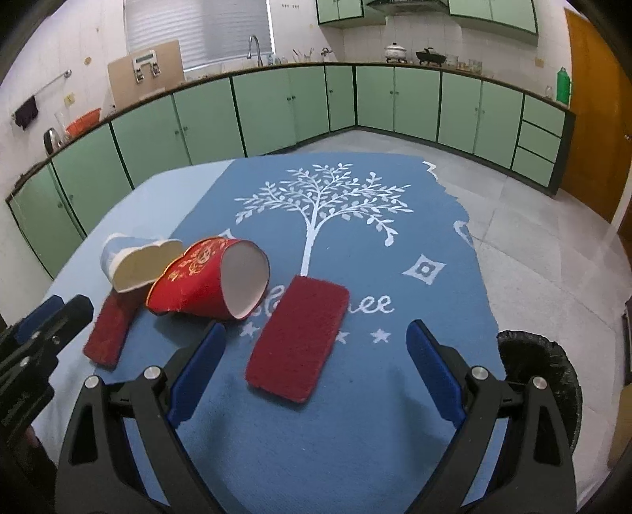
Input: Looking at this photo, what's the depth of the spot at pixel x=291, y=137, in inches? Just the number.
Output: 73.4
Input: How far does the spot at pixel x=341, y=378 sit from the spot at pixel x=268, y=231, in inches? Just the number.
Output: 6.1
Input: is the spot at pixel x=286, y=109 more distant from the lens than the spot at pixel x=379, y=221
(Y/N)
Output: Y.
